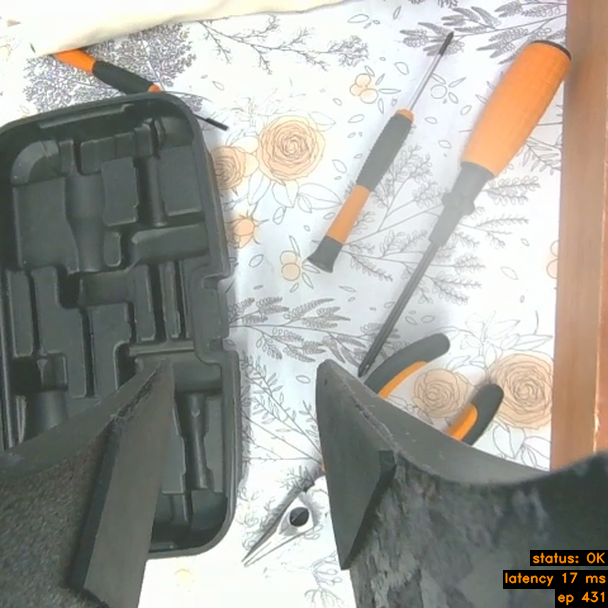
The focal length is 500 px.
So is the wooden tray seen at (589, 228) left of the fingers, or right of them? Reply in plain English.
Pretty sure it's right.
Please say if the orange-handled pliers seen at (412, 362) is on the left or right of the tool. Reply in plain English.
It's right for the orange-handled pliers seen at (412, 362).
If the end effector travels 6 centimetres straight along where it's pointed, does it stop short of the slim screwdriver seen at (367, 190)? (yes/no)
Yes.
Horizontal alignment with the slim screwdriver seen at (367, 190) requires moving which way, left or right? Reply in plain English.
Right, I think.
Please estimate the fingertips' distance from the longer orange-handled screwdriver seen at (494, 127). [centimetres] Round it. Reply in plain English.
Around 19 centimetres, I'd say.
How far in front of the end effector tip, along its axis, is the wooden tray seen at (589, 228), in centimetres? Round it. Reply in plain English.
It's 9 centimetres.
